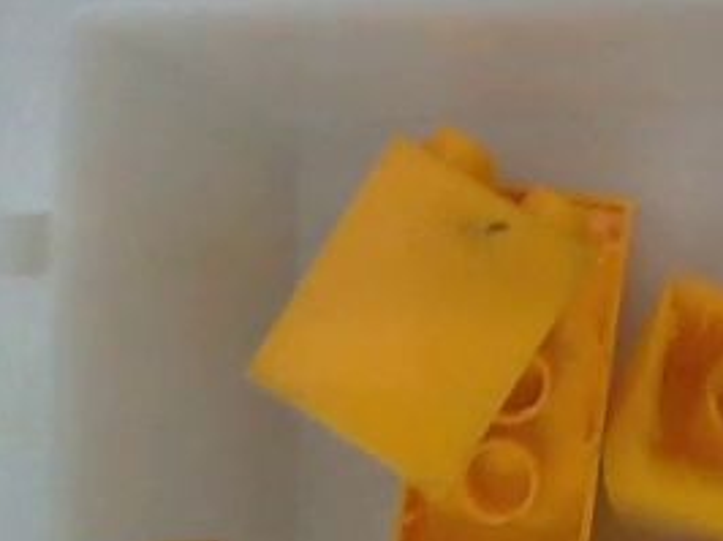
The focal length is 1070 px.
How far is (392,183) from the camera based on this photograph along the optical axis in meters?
0.144

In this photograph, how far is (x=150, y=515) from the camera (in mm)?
140

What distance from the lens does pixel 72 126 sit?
123 mm

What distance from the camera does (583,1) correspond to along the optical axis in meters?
0.114

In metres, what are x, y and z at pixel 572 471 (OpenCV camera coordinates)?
(0.032, 0.031, 0.162)

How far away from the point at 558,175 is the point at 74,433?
94 millimetres

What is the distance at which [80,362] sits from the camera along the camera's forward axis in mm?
124

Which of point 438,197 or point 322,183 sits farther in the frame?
point 322,183

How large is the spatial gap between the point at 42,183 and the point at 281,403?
0.075m

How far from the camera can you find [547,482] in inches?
6.37

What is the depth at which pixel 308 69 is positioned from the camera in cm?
14.5

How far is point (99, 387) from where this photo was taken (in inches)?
5.00

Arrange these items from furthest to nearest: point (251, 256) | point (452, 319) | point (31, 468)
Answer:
point (251, 256) > point (452, 319) > point (31, 468)

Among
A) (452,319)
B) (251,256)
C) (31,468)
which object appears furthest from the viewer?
(251,256)

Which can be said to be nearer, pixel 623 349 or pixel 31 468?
pixel 31 468

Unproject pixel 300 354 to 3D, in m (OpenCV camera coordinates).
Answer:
(-0.008, 0.011, 0.147)

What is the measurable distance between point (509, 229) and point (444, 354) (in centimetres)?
1.9

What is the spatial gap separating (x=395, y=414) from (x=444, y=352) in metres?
0.010

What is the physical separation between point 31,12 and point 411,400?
0.066 metres

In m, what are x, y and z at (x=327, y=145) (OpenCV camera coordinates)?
(-0.006, -0.022, 0.190)

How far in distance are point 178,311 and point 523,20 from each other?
0.060 metres

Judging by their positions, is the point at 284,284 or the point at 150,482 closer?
the point at 150,482

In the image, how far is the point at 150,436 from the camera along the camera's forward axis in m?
0.140
